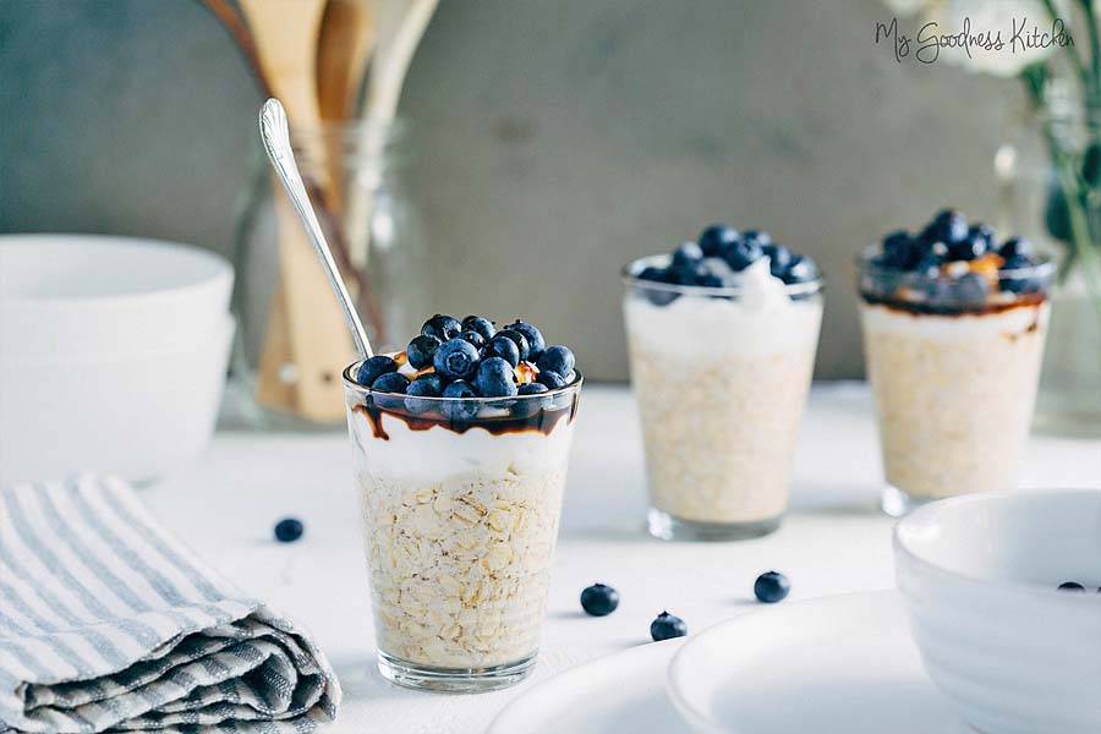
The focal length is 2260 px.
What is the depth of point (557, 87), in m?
1.24
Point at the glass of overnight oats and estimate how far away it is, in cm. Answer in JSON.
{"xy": [461, 496], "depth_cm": 80.5}
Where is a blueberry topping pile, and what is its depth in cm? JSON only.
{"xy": [470, 365], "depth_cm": 80.8}
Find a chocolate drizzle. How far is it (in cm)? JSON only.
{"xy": [492, 425], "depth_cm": 80.2}
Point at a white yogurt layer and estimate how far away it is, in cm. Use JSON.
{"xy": [456, 449], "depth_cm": 80.1}
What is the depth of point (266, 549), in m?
0.97
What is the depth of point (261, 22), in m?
1.12
